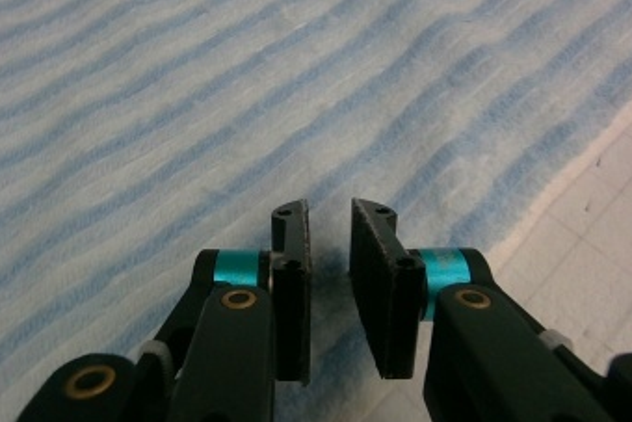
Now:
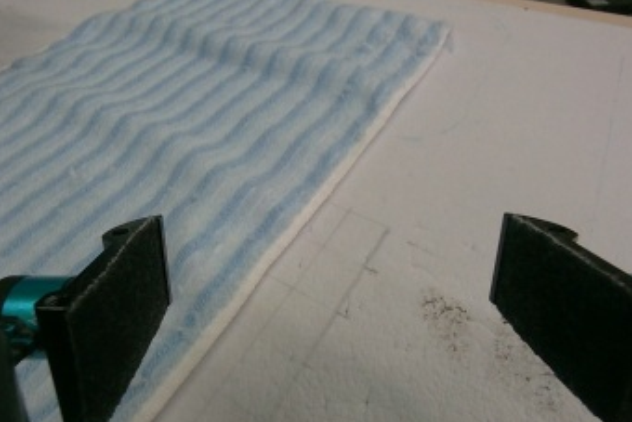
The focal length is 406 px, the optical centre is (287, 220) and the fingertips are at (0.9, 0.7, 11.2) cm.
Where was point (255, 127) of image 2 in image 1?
[520, 4]
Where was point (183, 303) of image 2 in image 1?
[447, 221]
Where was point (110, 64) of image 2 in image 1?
out of view
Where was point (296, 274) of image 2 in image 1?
[583, 219]
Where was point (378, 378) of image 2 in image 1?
out of view
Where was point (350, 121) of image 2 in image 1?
out of view
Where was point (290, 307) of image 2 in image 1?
[580, 263]
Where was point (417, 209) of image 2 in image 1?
out of view
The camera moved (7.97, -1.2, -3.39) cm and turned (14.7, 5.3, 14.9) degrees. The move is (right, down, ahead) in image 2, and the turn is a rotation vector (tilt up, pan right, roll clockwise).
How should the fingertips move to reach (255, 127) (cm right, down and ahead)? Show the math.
In image 1: (520, 4)
Lens distortion: small
Corrected for the turn = (520, 4) rotated by (-14.7, -5.3, -14.9) degrees = (411, 89)
Parallax in x = 411 - 255 = 156 px
Pixels from centre = 411 - 287 = 124 px
Depth = (focal length × move right - pixels from centre × move ahead) / parallax = (406 × 7.97 - 124 × (-3.39)) / 156 = (3235.82 - (-420.36)) / 156 = 3656.18 / 156 = 23.4 cm
Right of the camera = (x - centre x) × depth / focal length = (255 - 287) × 23.4 / 406 = -1.8 cm
Down from the camera = (y - centre y) × depth / focal length = (127 - 220) × 23.4 / 406 = -5.4 cm
Offset = (right, down, depth) - fingertips = (-1.8, -5.4, 23.4) - (0.9, 0.7, 11.2) = (-2.7, -6.1, 12.2) cm
Between the fingers? no
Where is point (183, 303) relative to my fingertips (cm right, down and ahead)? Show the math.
In image 1: (447, 221)
Lens distortion: small
Corrected for the turn = (447, 221) rotated by (-14.7, -5.3, -14.9) degrees = (416, 288)
Parallax in x = 416 - 183 = 233 px
Pixels from centre = 416 - 287 = 129 px
Depth = (focal length × move right - pixels from centre × move ahead) / parallax = (406 × 7.97 - 129 × (-3.39)) / 233 = (3235.82 - (-437.31)) / 233 = 3673.13 / 233 = 15.8 cm
Right of the camera = (x - centre x) × depth / focal length = (183 - 287) × 15.8 / 406 = -4.0 cm
Down from the camera = (y - centre y) × depth / focal length = (303 - 220) × 15.8 / 406 = 3.2 cm
Offset = (right, down, depth) - fingertips = (-4.0, 3.2, 15.8) - (0.9, 0.7, 11.2) = (-4.9, 2.5, 4.6) cm
Between the fingers? no
